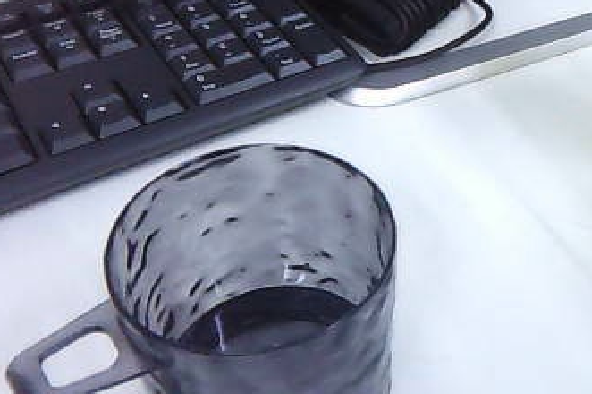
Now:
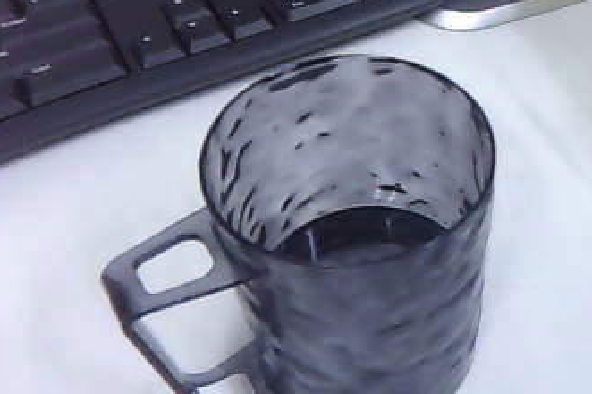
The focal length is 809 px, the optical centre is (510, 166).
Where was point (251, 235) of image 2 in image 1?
[158, 322]
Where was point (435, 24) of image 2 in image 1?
[347, 101]
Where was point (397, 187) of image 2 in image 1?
[307, 266]
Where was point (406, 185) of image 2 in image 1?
[316, 264]
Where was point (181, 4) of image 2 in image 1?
[91, 89]
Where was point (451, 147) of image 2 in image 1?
[357, 229]
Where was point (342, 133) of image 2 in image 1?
[250, 218]
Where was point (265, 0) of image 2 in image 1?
[177, 84]
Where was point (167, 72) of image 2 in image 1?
[76, 157]
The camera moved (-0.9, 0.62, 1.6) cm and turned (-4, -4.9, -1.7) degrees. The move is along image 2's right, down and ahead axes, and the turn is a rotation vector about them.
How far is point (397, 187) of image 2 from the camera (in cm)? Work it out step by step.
Match in image 1: (307, 266)
Lens distortion: small
Without the rotation = (307, 266) rotated by (4, 4.9, 1.7) degrees = (378, 203)
Shift in x = 378 - 397 = -19 px
Pixels from centre = 378 - 510 = -132 px
Depth = (focal length × move right - pixels from centre × move ahead) / shift = (809 × (-0.9) - (-132) × 1.6) / (-19) = (-728.1 - (-211.2)) / (-19) = -516.9 / (-19) = 27.2 cm
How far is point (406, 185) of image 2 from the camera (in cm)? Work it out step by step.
Match in image 1: (316, 264)
Lens distortion: small
Without the rotation = (316, 264) rotated by (4, 4.9, 1.7) degrees = (387, 201)
Shift in x = 387 - 406 = -19 px
Pixels from centre = 387 - 510 = -123 px
Depth = (focal length × move right - pixels from centre × move ahead) / shift = (809 × (-0.9) - (-123) × 1.6) / (-19) = (-728.1 - (-196.8)) / (-19) = -531.3 / (-19) = 28.0 cm
